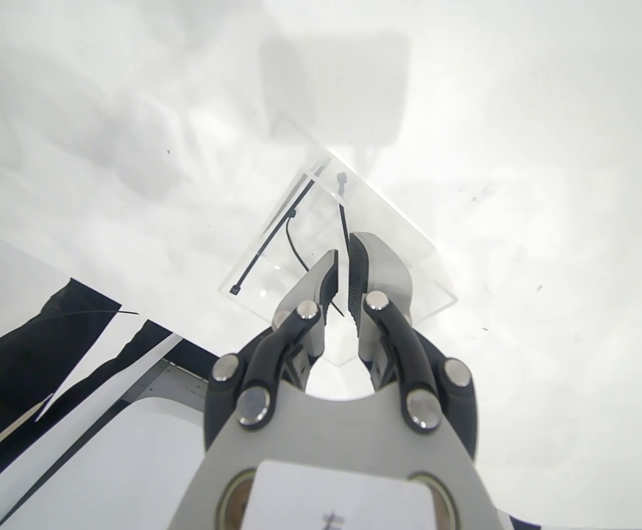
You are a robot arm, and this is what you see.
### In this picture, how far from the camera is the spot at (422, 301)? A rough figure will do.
Approx. 16 cm

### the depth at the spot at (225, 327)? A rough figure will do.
Approx. 22 cm

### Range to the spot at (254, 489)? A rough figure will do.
Approx. 5 cm

